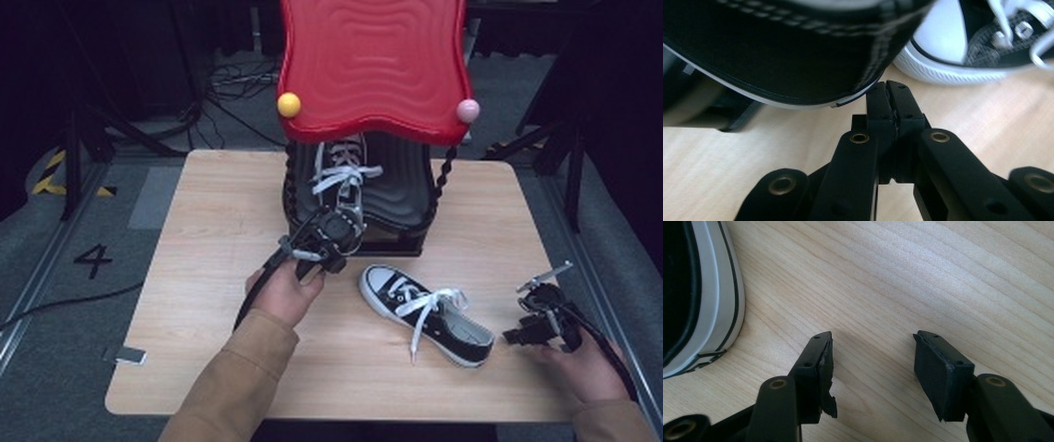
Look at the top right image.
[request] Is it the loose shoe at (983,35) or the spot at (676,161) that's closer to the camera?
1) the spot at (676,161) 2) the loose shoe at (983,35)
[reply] 2
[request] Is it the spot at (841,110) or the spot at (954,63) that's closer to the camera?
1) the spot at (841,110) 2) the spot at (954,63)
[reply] 2
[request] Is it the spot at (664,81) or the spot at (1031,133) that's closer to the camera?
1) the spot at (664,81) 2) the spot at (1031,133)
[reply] 1
